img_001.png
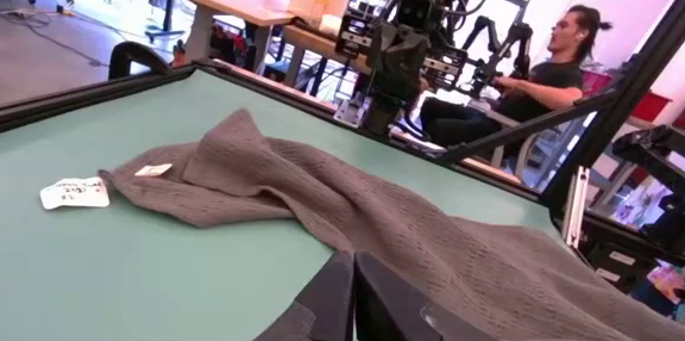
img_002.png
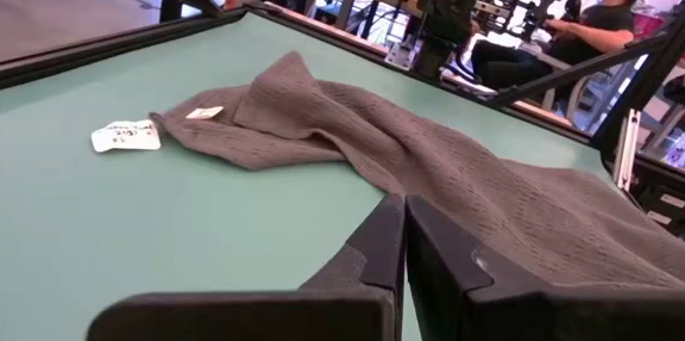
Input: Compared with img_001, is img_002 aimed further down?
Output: Yes.
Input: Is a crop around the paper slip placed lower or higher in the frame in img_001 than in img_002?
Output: Lower.
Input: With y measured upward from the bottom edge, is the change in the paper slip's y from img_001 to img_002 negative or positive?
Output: Positive.
